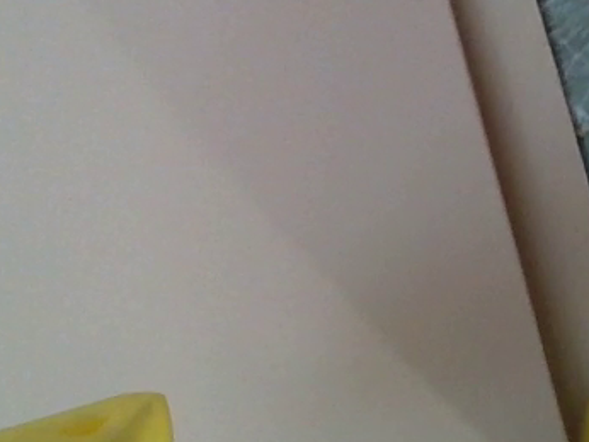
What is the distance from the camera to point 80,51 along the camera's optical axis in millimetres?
164

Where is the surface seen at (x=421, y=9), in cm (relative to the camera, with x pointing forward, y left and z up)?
(8.9, -1.8, 2.9)

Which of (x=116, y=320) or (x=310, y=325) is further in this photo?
(x=116, y=320)

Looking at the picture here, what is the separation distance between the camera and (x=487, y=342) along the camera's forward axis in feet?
0.309

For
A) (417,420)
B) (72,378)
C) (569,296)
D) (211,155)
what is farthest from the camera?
(72,378)

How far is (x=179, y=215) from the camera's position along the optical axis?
147 millimetres

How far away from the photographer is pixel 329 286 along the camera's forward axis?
4.56 inches

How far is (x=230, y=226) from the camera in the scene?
13.4 cm

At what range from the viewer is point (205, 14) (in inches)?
4.89

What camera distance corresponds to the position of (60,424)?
0.086 metres

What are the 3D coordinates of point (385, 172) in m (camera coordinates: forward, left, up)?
(0.100, -0.014, 0.007)

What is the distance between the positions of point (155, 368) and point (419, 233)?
0.329 feet

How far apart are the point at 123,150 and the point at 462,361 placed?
96mm

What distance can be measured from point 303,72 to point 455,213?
0.115 feet

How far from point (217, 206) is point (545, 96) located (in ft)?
0.238

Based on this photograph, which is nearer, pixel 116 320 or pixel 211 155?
pixel 211 155

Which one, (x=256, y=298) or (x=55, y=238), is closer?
(x=256, y=298)

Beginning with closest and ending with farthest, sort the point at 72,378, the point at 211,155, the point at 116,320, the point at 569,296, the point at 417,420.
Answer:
the point at 569,296, the point at 417,420, the point at 211,155, the point at 116,320, the point at 72,378

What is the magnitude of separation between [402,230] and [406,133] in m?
0.015

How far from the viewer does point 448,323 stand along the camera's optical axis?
0.323ft

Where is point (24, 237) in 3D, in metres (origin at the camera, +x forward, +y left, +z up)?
(0.225, 0.085, -0.005)

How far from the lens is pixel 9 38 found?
0.195 meters
